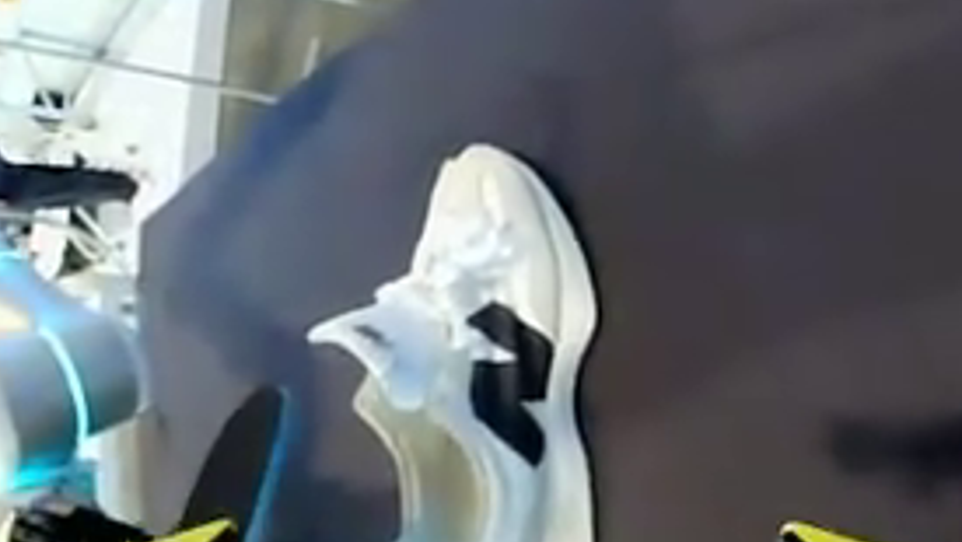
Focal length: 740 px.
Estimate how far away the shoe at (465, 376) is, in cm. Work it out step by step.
Real size ≈ 15.0 cm
Opposite edges: (359, 411), (592, 336)
Size in pixels = sqrt((592 - 359)^2 + (411 - 336)^2) = 245 px
Depth = focal length * real size / size in pixels = 740 * 15.0 / 245 = 45.3 cm
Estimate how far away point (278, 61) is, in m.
2.620
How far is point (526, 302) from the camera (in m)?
0.445
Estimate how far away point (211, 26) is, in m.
3.049
